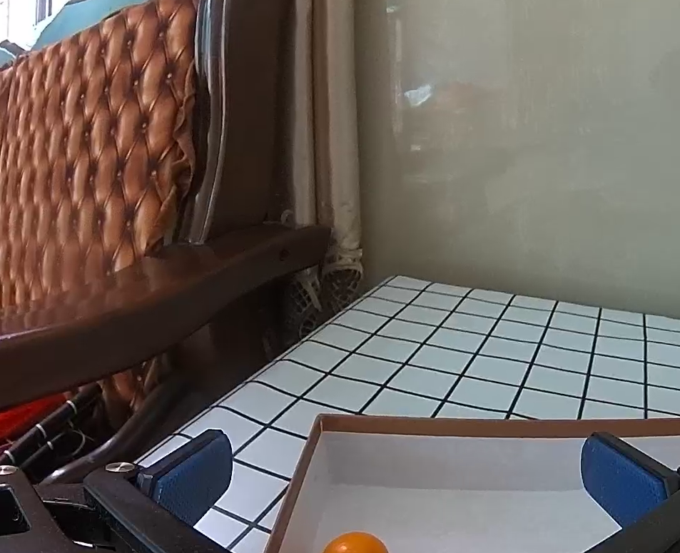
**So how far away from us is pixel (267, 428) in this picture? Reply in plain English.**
Depth: 339 mm.

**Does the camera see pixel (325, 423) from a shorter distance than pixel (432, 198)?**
Yep.

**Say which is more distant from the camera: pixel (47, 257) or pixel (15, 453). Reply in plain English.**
Pixel (47, 257), it's more distant.

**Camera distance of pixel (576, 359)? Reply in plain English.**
Close to 408 mm.

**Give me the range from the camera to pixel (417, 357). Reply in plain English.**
427 mm, roughly.

